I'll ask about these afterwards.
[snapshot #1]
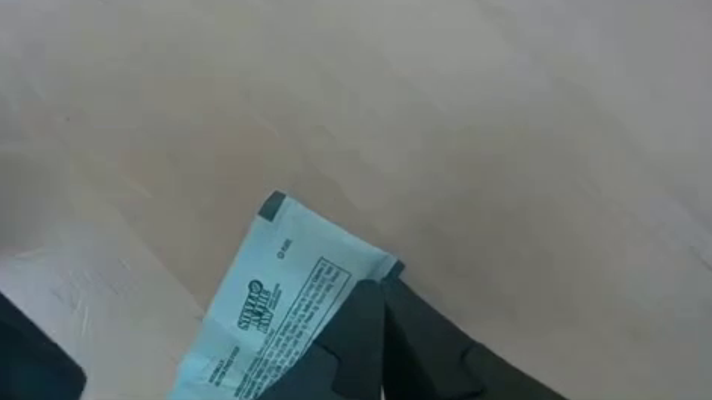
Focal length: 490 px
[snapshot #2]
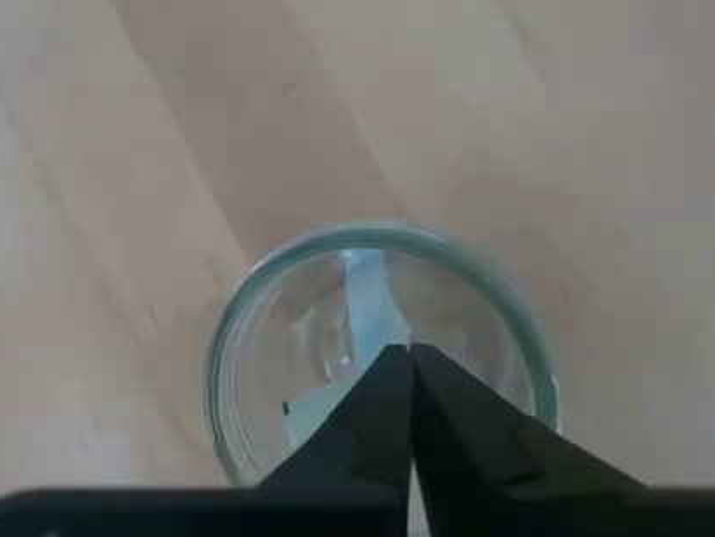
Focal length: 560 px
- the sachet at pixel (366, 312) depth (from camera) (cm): 15.2
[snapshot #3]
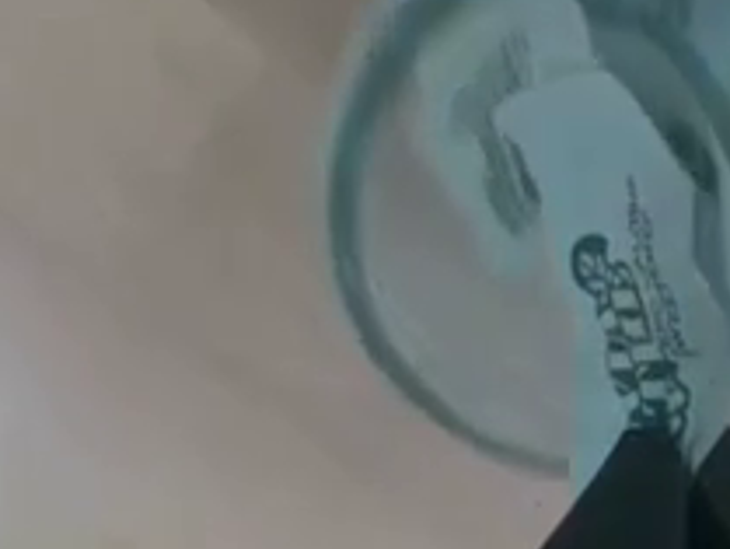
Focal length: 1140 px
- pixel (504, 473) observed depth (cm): 19.8
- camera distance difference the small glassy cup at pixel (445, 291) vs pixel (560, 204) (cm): 6.7
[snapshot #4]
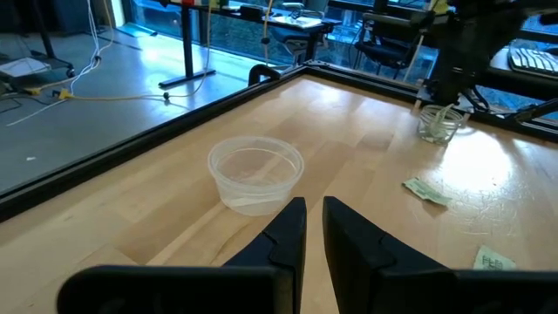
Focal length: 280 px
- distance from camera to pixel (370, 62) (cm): 307.7
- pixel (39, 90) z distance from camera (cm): 243.7
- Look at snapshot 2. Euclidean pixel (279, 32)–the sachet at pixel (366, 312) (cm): 8.0
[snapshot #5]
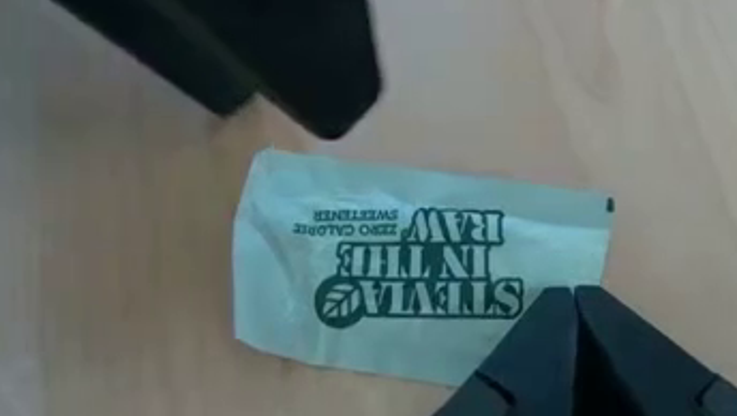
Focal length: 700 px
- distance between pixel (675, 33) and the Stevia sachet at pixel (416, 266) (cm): 6.9
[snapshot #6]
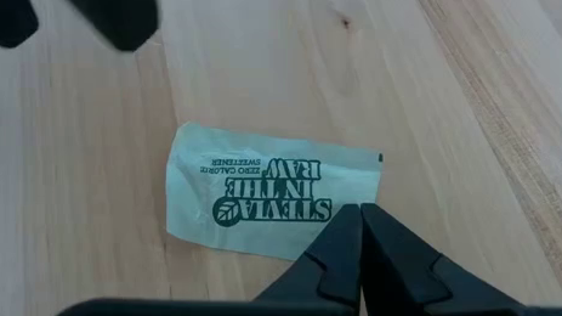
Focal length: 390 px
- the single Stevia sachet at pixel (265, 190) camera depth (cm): 11.4
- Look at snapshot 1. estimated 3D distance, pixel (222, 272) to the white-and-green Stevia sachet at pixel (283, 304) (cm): 1.4
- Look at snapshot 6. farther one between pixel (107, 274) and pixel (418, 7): pixel (418, 7)
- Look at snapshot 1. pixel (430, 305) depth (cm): 8.8
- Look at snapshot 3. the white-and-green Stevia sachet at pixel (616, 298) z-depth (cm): 10.8
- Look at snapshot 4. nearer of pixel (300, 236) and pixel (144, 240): pixel (300, 236)
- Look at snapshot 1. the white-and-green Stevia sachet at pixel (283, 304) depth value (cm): 9.8
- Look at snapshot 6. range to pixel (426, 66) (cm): 13.2
